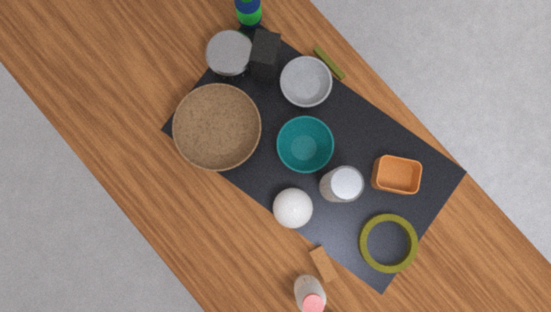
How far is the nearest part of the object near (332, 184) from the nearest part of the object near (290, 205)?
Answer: 0.9 in.
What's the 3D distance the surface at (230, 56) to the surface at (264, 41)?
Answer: 3.9 in.
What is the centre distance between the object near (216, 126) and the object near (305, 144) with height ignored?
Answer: 6.0 in.
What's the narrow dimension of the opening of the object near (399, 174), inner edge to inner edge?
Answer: 2.1 in.
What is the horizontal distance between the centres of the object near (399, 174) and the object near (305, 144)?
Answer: 6.5 in.
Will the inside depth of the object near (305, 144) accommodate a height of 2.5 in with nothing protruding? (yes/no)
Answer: No.
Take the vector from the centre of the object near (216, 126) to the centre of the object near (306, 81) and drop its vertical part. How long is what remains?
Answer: 6.9 in.
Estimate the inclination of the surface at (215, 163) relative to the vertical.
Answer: 42 deg.
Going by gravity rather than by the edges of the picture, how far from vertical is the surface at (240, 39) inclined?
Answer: 90 deg.
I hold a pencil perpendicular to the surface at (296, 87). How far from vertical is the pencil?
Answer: 0 deg.
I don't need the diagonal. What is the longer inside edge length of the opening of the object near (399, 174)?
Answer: 2.7 in.
